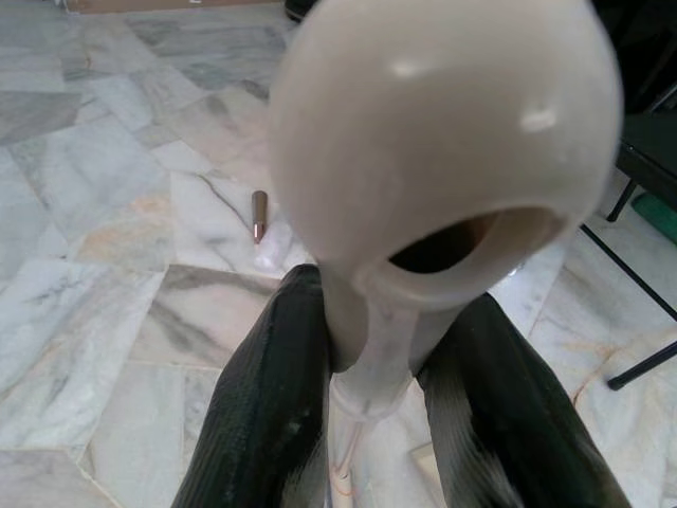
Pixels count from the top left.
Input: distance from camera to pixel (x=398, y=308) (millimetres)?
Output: It's about 65 millimetres away.
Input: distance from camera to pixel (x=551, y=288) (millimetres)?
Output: It's about 1104 millimetres away.
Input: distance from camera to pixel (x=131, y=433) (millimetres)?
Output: It's about 762 millimetres away.
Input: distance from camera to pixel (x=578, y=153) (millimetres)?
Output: It's about 54 millimetres away.
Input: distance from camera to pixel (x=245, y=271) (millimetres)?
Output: It's about 1020 millimetres away.
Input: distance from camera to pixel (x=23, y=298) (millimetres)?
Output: It's about 917 millimetres away.
